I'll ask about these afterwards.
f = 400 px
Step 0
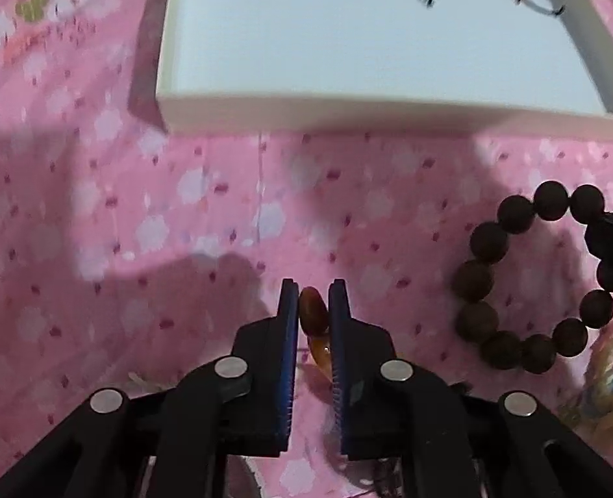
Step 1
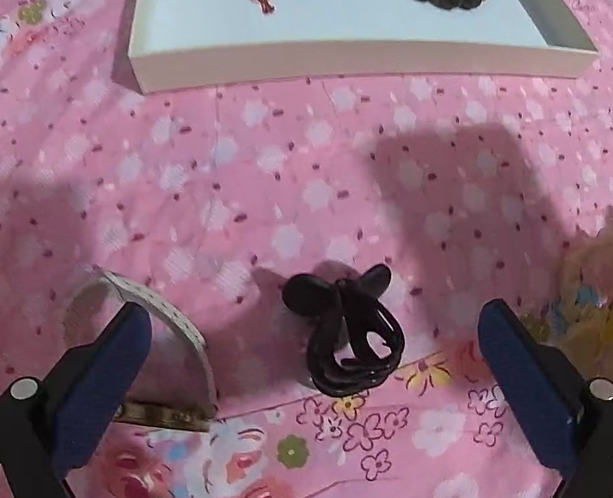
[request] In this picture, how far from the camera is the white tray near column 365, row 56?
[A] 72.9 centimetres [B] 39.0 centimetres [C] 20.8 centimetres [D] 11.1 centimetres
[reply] [C] 20.8 centimetres
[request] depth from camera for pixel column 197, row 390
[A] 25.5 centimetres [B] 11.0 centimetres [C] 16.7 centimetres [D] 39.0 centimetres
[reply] [C] 16.7 centimetres
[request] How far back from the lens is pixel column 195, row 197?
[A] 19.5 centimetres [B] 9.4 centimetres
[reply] [A] 19.5 centimetres
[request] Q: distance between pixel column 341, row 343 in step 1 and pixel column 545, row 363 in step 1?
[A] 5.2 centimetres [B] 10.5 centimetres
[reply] [B] 10.5 centimetres
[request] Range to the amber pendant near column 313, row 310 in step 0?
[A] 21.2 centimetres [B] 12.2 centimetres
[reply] [B] 12.2 centimetres
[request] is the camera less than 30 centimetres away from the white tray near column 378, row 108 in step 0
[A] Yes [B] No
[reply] [A] Yes
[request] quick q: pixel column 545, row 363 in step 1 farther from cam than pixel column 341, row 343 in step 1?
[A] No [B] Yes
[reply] [A] No
